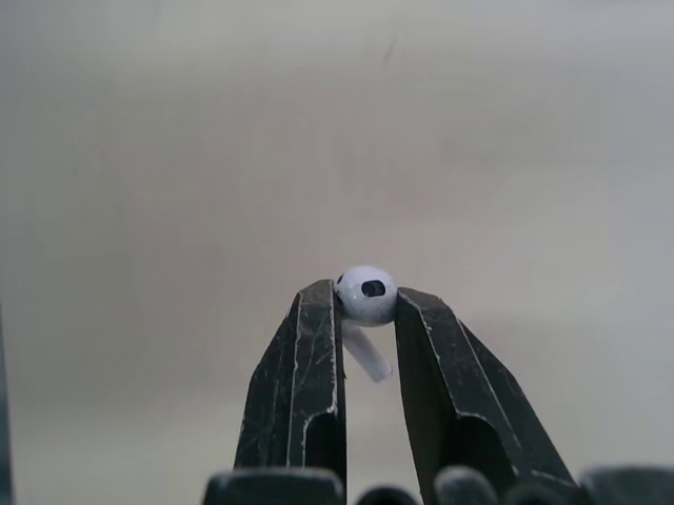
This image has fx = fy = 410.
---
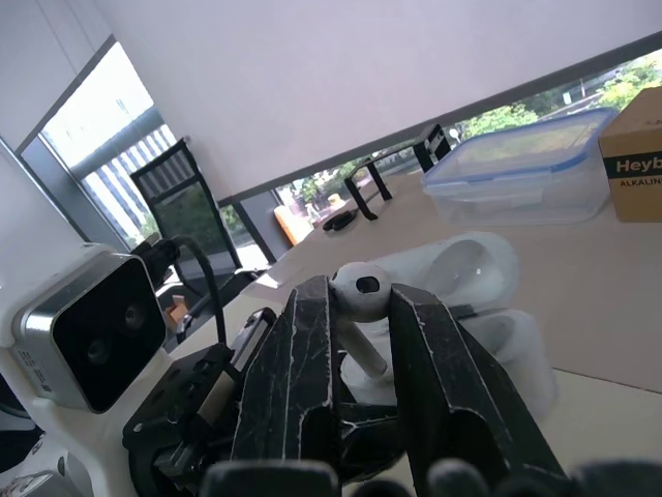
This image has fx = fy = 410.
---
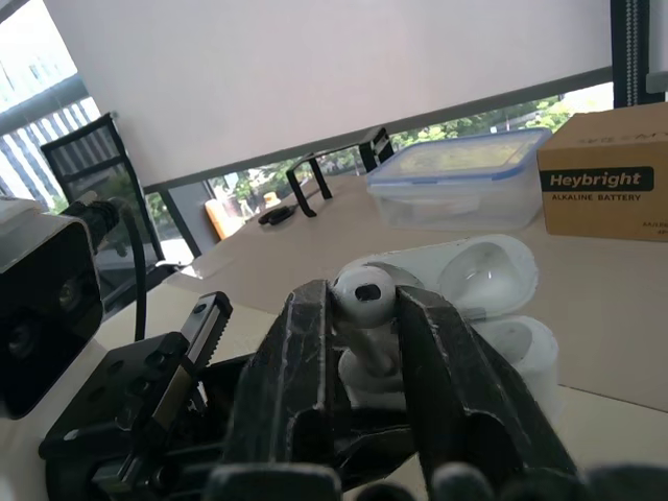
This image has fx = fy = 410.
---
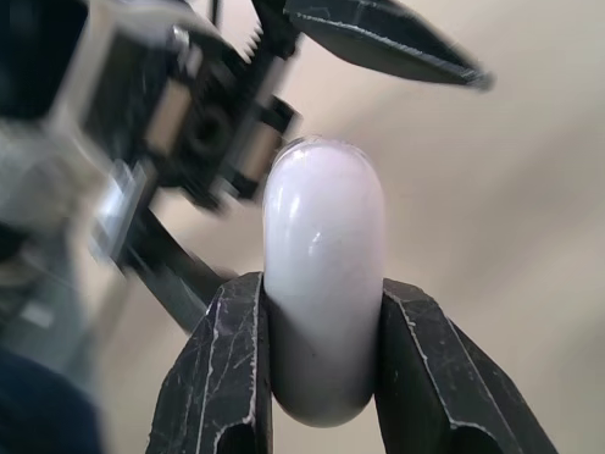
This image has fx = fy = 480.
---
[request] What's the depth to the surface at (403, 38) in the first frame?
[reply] 0.161 m.
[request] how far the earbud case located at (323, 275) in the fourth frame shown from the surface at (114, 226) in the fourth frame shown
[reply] 0.091 m.
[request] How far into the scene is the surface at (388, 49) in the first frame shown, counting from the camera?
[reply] 0.160 m.
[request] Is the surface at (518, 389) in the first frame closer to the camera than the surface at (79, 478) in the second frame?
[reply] Yep.
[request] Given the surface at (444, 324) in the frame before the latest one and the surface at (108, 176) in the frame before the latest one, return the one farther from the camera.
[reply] The surface at (108, 176) in the frame before the latest one.
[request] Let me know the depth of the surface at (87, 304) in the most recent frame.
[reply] 0.368 m.
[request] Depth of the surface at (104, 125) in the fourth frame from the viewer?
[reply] 0.139 m.
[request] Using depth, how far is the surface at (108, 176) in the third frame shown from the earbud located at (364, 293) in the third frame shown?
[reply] 1.493 m.
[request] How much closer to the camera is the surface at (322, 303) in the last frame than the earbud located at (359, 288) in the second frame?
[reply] 0.020 m.
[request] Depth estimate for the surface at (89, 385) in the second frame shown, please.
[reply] 0.121 m.
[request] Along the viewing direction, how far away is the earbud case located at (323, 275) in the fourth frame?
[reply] 0.075 m.
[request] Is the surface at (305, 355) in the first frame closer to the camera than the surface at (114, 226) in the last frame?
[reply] Yep.
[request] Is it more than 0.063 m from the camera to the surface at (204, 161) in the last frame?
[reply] Yep.
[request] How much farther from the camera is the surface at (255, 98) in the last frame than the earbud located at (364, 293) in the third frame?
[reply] 0.055 m.
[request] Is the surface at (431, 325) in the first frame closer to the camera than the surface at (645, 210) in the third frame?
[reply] Yep.
